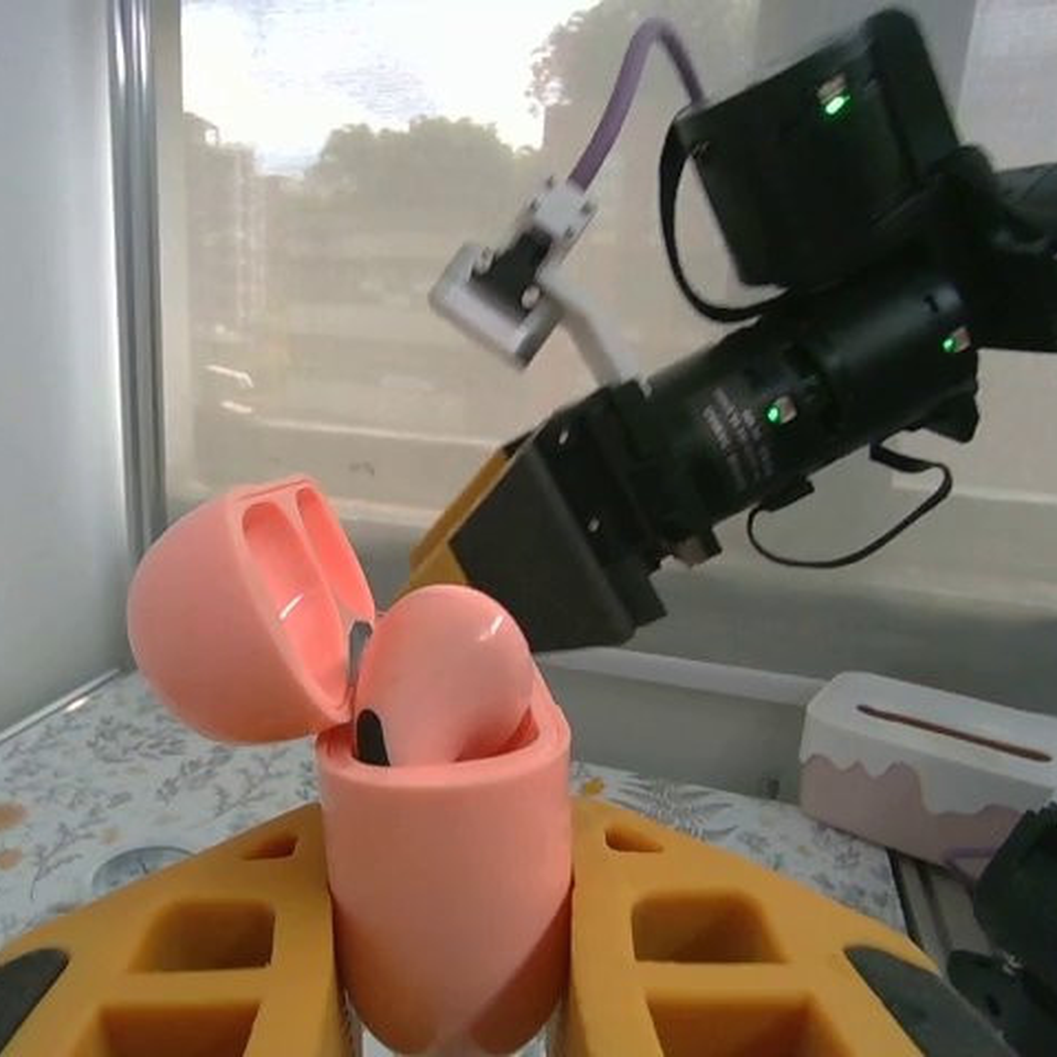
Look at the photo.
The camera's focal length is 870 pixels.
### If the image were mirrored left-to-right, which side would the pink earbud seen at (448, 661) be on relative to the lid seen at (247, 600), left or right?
left

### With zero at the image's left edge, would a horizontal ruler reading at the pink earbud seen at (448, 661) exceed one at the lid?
yes

